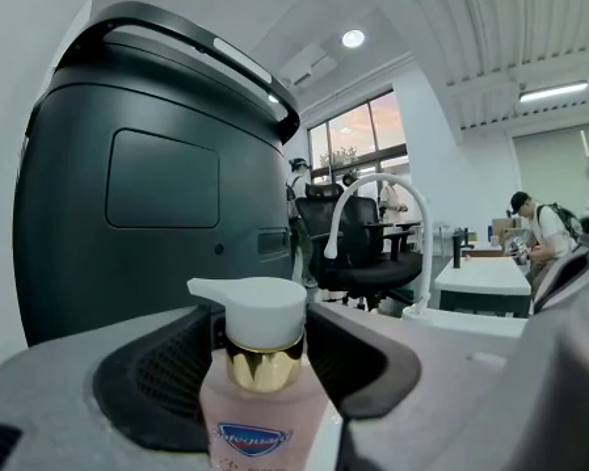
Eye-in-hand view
Tell me the distance between the point at column 113, row 261 and the point at column 141, row 63. Give it in cm. A rough figure will do. Answer in a sentence.
The distance separating the point at column 113, row 261 and the point at column 141, row 63 is roughly 27 cm.

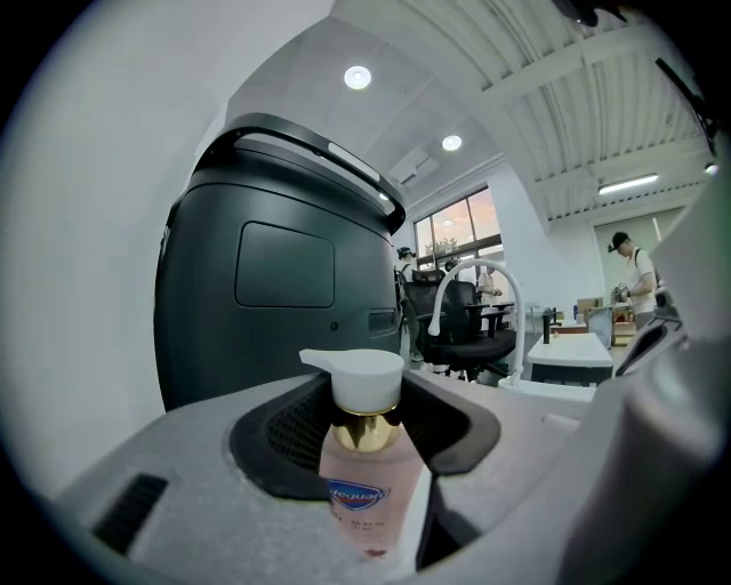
Tell me the distance between the big dark bin at column 264, row 286 and the point at column 400, row 135. Give it in cm. A rough figure will do. Answer in a sentence.
The distance separating the big dark bin at column 264, row 286 and the point at column 400, row 135 is roughly 539 cm.

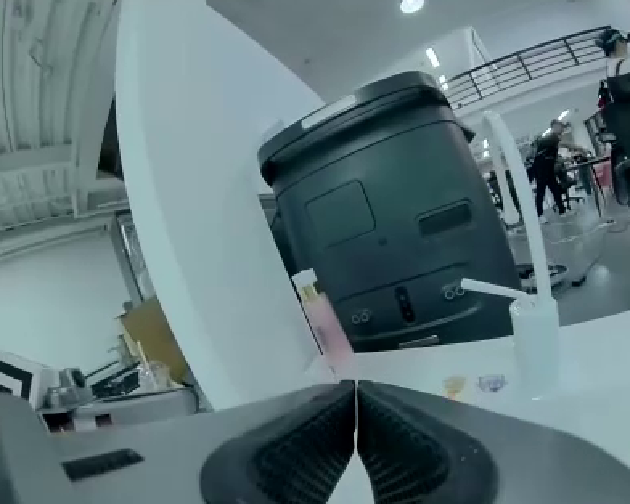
Tell me the distance between the point at column 338, row 267 and the point at column 193, row 260. Give it in cm. A rough figure will do. Answer in a sentence.
The distance separating the point at column 338, row 267 and the point at column 193, row 260 is roughly 32 cm.

